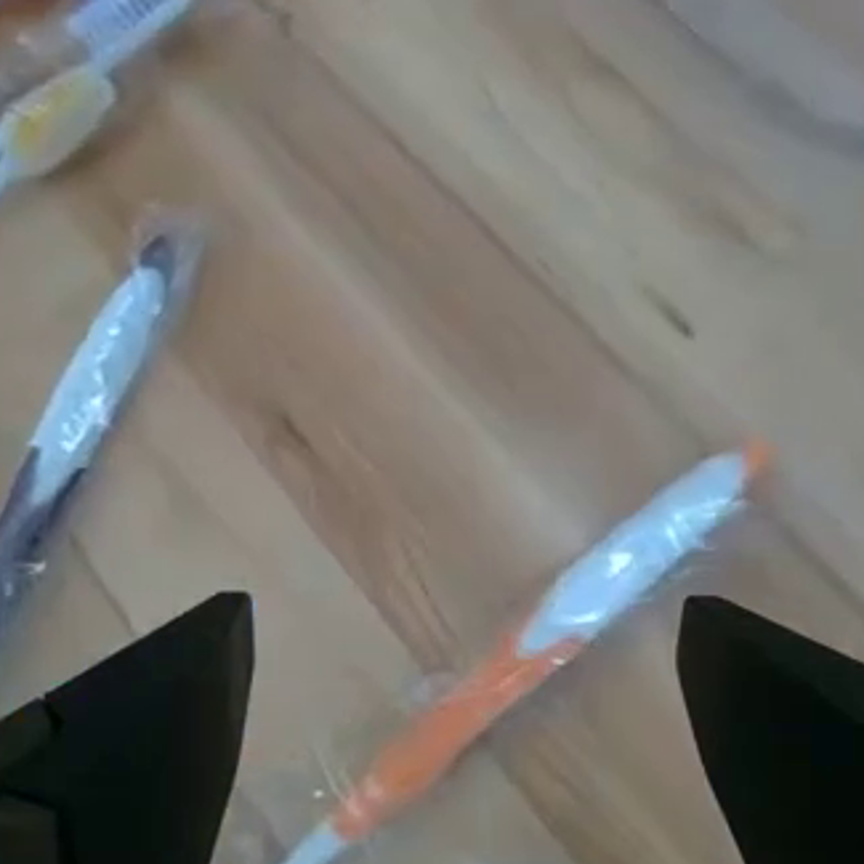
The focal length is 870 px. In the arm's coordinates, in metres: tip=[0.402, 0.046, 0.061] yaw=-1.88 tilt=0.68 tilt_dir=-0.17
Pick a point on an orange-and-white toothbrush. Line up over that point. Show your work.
Orange-and-white toothbrush: pixel (533, 663)
Where the gripper would land: (478, 678)
Gap right in the picture ≈ 0.011 m
Gap up in the picture ≈ 0.002 m
Picture right, in the arm's axes = (cos(yaw), sin(yaw)) = (cos(-1.88), sin(-1.88)) = (-0.304, -0.953)
Picture up, in the arm's axes = (-sin(yaw), cos(yaw)) = (0.953, -0.304)
Move = gap right * picture right + gap up * picture up = 0.011 * (-0.304, -0.953) + 0.002 * (0.953, -0.304) = (-0.001, -0.011) m
New position = tip + move = (0.402, 0.046) + (-0.001, -0.011) = (0.401, 0.035) m
Length of the move = sqrt((-0.001)^2 + (-0.011)^2) = 0.011 m
Already lined up (within 0.02 m)? 0.011 < 0.02, so yes
